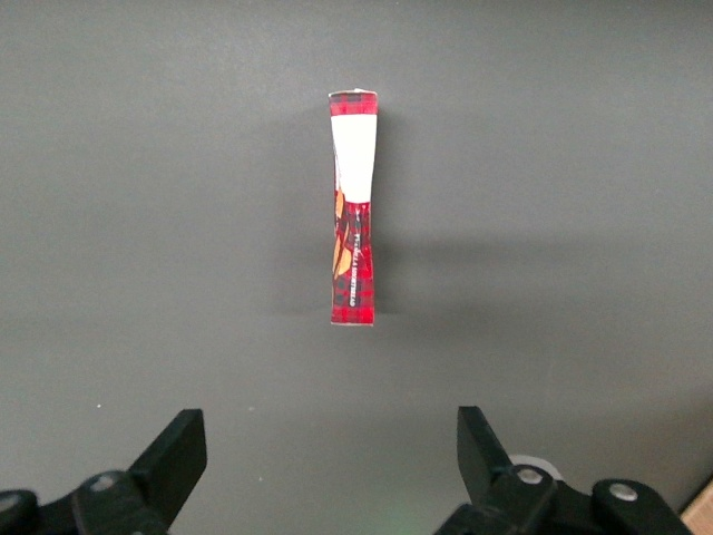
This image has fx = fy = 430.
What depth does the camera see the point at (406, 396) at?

~55.4 cm

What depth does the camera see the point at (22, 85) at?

~46.1 cm

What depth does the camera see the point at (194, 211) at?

~49.4 cm

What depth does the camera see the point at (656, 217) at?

~48.0 cm

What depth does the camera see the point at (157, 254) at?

~51.0 cm

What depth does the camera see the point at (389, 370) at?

~54.4 cm

